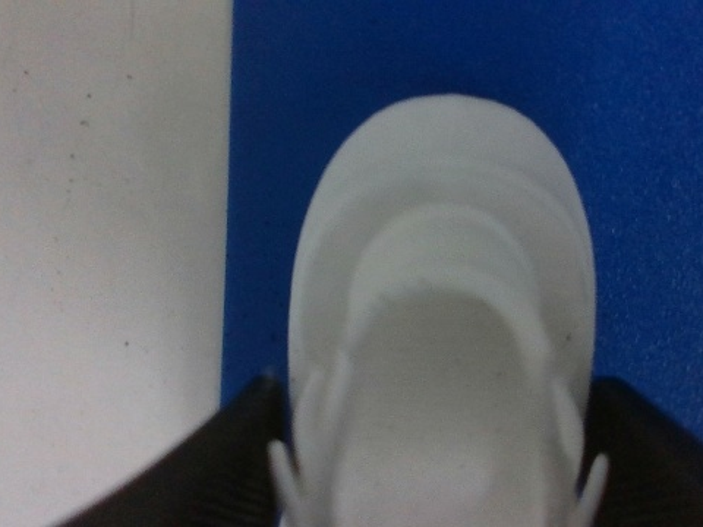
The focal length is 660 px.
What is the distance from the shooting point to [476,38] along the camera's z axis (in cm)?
10.9

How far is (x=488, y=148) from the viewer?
11.3cm

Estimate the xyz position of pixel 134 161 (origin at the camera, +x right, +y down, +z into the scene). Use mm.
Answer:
(-40, -19, 126)

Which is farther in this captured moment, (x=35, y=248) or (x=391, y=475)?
(x=35, y=248)

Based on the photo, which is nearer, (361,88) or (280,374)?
(361,88)

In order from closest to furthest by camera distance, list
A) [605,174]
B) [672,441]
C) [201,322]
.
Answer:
[672,441]
[605,174]
[201,322]

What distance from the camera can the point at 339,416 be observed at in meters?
0.110

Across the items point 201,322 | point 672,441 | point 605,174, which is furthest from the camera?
point 201,322

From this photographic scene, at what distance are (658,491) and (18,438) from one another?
13.3 cm

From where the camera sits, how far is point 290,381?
12.5 cm

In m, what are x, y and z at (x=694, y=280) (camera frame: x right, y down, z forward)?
(0.061, 0.003, 0.115)

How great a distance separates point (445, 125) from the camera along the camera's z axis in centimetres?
11.3

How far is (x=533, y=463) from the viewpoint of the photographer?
0.346 feet

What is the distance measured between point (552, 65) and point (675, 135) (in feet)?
0.078

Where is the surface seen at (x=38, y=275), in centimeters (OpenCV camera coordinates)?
(-6.3, 0.3, 13.8)

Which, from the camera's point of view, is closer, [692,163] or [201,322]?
[692,163]

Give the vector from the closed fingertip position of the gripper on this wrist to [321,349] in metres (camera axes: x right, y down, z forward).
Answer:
(-0.019, -0.017, 0.001)

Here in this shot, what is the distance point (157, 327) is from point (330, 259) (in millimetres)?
42

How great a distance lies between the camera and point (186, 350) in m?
0.137

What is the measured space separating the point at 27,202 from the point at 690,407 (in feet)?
0.441

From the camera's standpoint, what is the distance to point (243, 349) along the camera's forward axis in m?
0.135

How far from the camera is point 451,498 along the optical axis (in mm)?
105

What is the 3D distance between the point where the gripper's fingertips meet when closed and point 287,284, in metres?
0.040

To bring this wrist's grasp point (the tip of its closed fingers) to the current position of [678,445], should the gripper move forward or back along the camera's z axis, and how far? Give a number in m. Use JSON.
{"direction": "back", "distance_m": 0.027}

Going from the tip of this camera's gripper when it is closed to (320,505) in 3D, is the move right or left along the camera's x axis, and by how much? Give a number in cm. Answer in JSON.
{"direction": "left", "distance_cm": 1.8}

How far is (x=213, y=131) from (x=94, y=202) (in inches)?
1.13

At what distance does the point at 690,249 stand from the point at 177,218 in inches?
3.68
